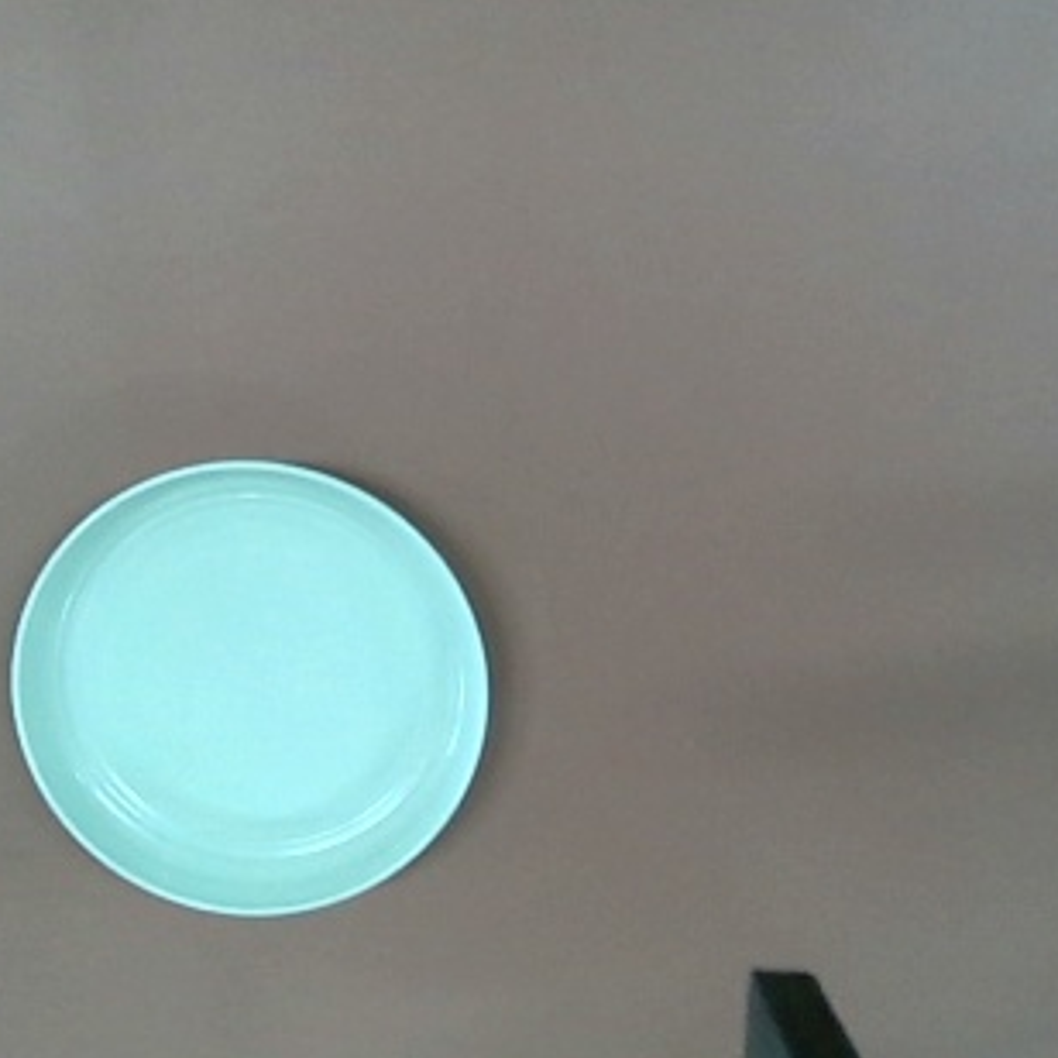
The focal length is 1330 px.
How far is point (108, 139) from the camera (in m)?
0.53
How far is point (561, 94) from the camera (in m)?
0.53
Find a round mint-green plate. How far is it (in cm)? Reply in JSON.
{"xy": [252, 699], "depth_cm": 57.6}
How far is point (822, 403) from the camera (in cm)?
55.0
